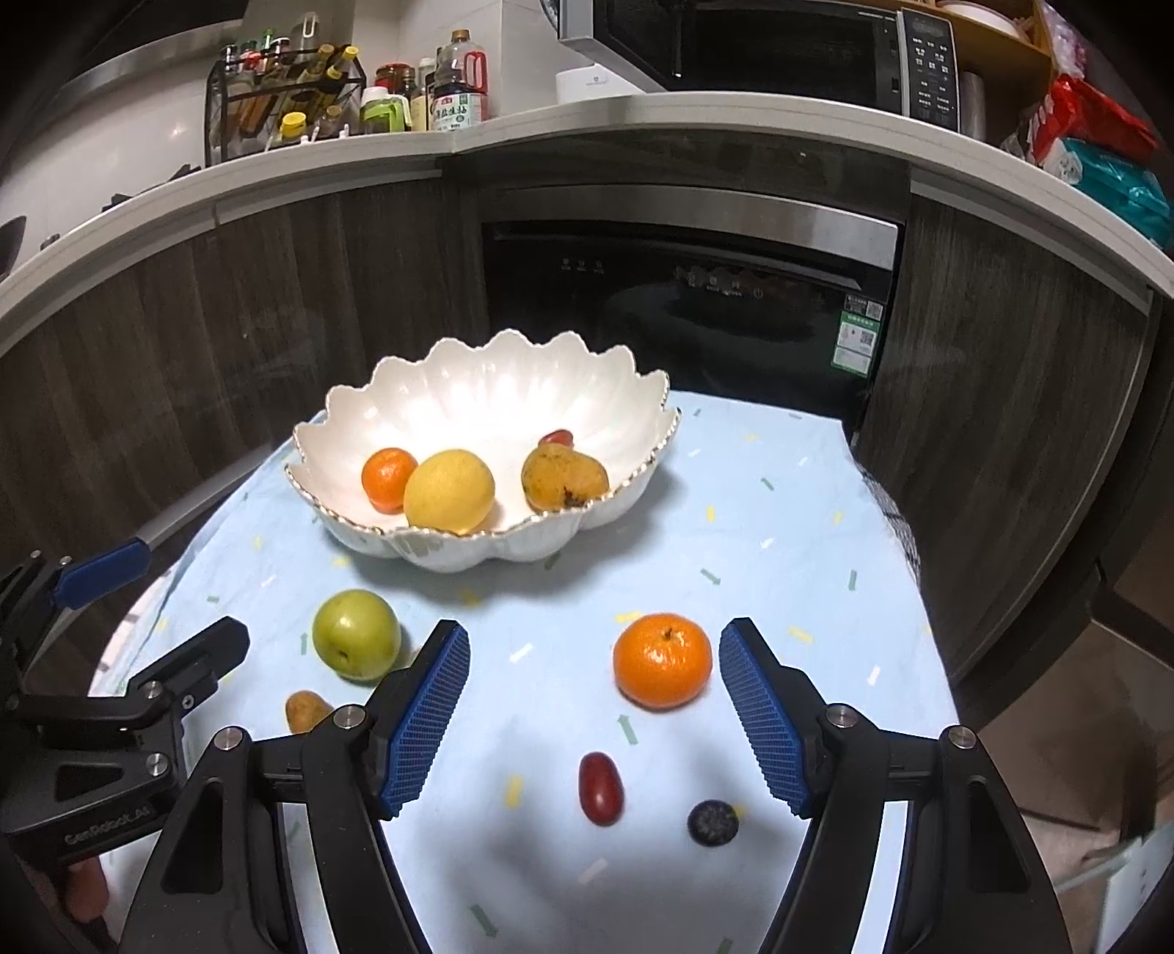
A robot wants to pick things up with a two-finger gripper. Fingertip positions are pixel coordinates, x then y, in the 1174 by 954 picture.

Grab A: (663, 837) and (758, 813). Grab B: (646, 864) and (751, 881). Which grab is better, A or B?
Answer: A

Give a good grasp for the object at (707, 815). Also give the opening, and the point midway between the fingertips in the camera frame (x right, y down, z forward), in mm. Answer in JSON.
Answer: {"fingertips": [[674, 793], [748, 855]], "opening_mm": 44, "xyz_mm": [49, 132, 150]}

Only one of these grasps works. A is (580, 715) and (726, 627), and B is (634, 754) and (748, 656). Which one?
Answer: A

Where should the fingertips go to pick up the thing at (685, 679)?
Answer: [[591, 663], [731, 680]]

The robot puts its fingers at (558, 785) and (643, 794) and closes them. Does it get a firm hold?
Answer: Yes

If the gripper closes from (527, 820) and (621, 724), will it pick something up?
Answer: No

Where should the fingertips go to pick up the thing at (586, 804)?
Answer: [[555, 790], [645, 790]]

